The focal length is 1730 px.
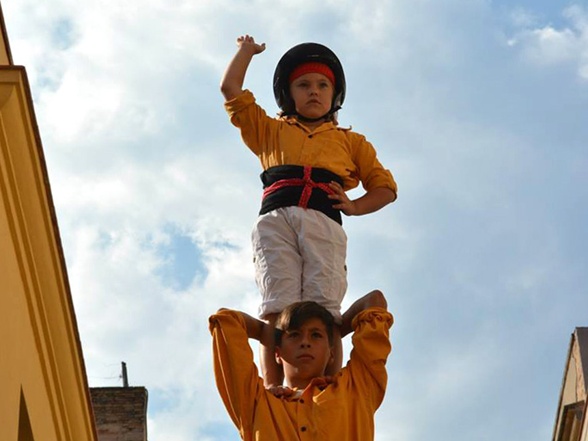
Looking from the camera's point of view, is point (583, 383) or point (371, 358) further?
point (583, 383)

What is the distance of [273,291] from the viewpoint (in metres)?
12.5

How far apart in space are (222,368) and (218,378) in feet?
0.34

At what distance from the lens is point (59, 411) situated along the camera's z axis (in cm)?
1364

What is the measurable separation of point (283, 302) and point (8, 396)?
2082 mm

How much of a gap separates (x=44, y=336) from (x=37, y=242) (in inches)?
34.4

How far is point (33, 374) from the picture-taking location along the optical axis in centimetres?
1275

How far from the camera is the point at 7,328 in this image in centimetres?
1181

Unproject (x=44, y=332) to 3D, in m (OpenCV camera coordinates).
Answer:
(-1.88, 0.84, 12.94)

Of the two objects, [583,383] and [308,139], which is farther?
[583,383]

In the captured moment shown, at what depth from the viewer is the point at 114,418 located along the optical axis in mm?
23660

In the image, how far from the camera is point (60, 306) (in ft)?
42.8

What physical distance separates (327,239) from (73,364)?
2.39m

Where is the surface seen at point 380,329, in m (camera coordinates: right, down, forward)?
(0.60, 0.76, 12.07)

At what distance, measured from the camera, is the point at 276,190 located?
12999mm

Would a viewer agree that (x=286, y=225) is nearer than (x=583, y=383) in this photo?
Yes

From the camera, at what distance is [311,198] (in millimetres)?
12891

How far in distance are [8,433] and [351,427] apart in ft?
7.68

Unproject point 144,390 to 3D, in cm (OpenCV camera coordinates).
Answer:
(-208, 236, 2397)

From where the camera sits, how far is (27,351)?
12.5m

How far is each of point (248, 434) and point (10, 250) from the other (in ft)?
6.88
